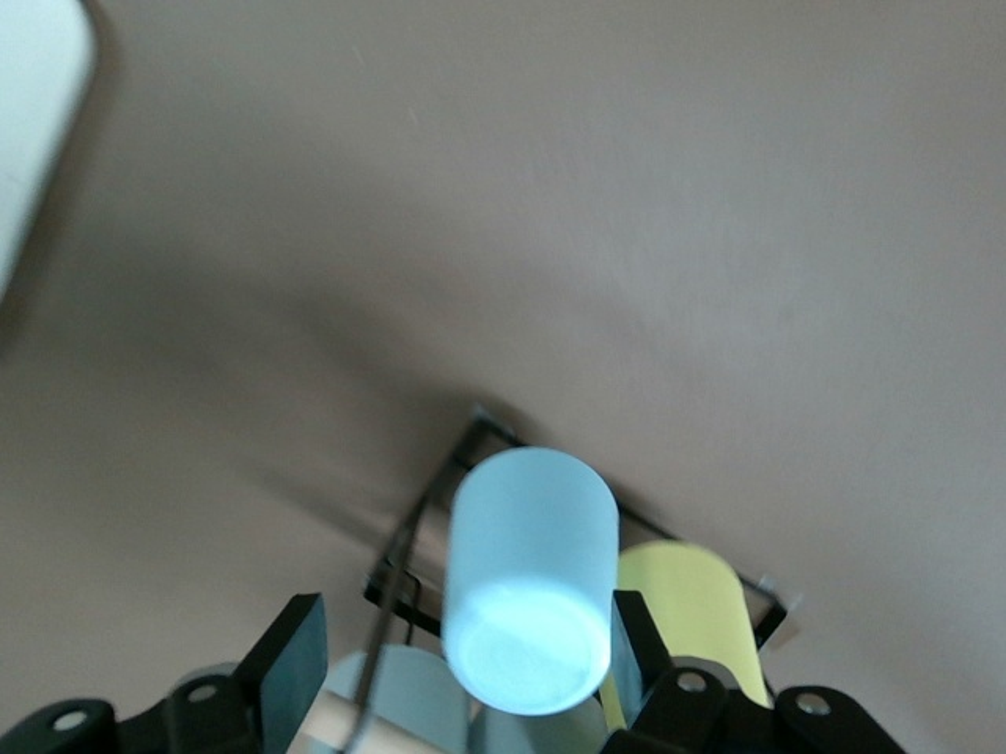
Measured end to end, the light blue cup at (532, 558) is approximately ten centimetres.
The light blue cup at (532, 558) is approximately six centimetres in width.
